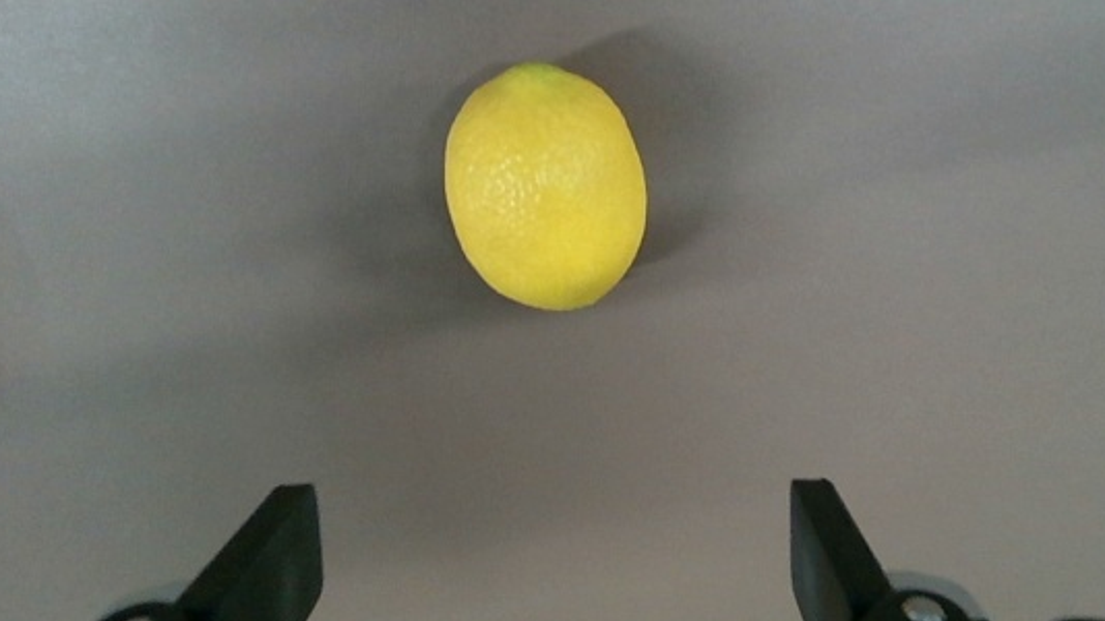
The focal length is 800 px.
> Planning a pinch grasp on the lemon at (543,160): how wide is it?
approx. 6.3 centimeters
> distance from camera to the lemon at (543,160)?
approx. 23.9 centimeters
